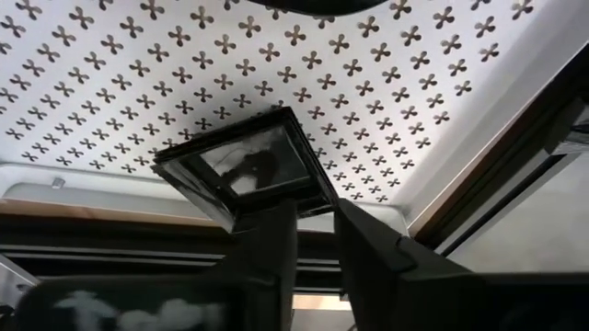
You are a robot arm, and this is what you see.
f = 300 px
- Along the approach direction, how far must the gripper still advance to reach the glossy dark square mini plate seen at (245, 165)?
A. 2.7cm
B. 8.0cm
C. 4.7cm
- A.
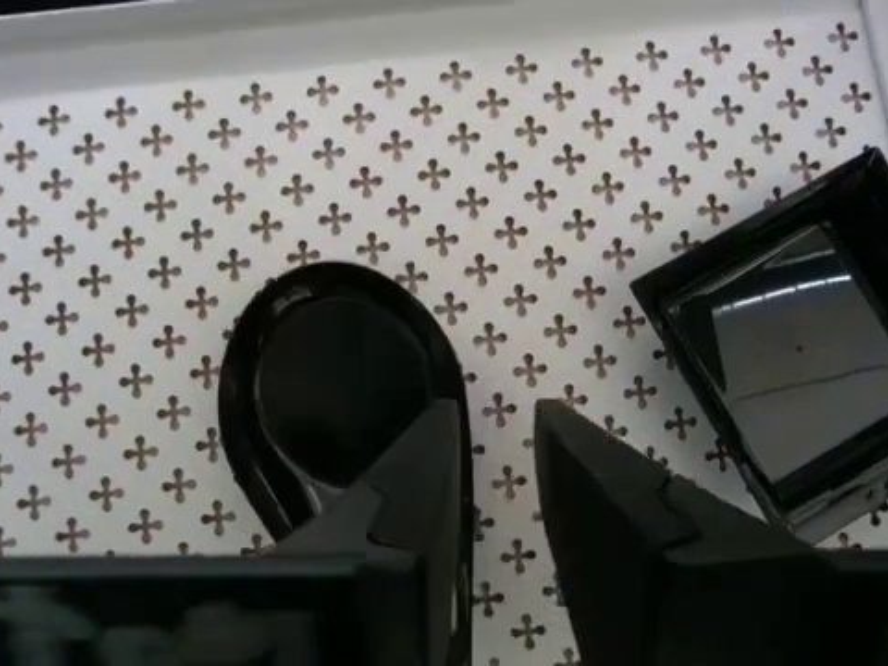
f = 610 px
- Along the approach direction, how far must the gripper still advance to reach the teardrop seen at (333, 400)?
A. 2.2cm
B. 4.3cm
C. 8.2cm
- A.
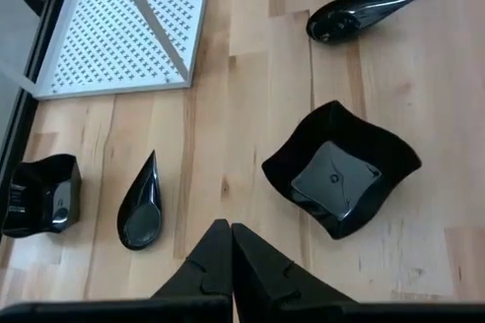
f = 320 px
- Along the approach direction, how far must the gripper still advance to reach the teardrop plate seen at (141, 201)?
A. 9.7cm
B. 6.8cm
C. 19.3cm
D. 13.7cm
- C.
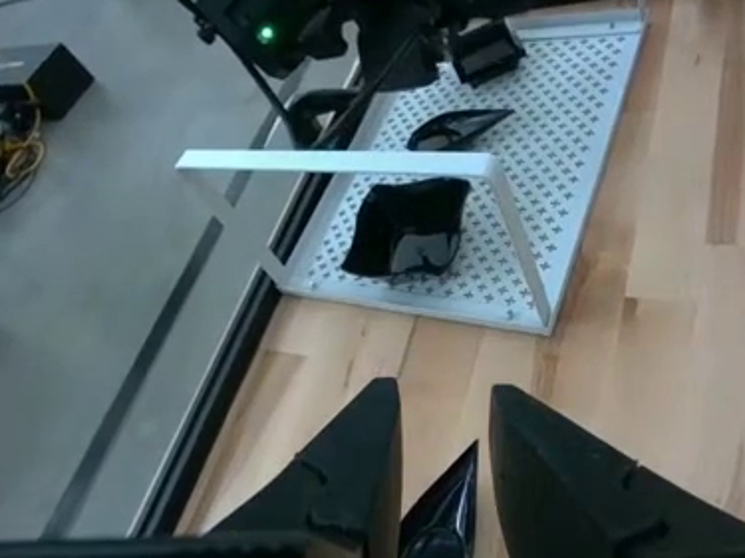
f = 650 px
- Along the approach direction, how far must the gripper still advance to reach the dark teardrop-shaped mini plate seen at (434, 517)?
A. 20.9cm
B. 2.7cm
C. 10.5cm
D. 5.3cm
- A.
